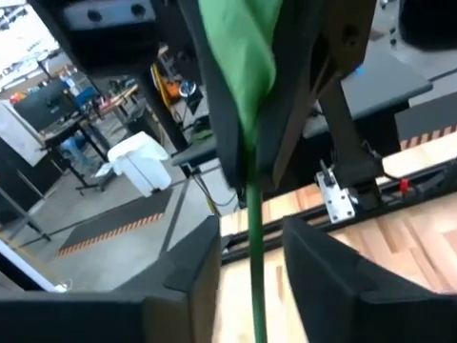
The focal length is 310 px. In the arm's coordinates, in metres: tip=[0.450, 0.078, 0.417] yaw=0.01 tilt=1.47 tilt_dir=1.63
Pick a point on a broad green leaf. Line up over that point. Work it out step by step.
Broad green leaf: pixel (246, 57)
Where the gripper would land: below the picture
Gap right in the picture ≈ 0.023 m
Gap up in the picture ≈ -0.013 m (measured in the arm's xy plane; from this camera angle, the point appears above the landing spot)
Picture right, in the arm's axes = (cos(yaw), sin(yaw)) = (cos(0.01), sin(0.01)) = (1.000, 0.010)
Picture up, in the arm's axes = (-sin(yaw), cos(yaw)) = (-0.010, 1.000)
Move = gap right · picture right + gap up · picture up = 0.023 · (1.000, 0.010) + (-0.013) · (-0.010, 1.000) = (0.023, -0.013) m
Target = tip + move = (0.450, 0.078) + (0.023, -0.013) = (0.473, 0.065) m
Distance to move = √(0.023² + (-0.013)²) = 0.026 m
Lined up already (within 0.02 m)? 0.026 ≥ 0.02, so no
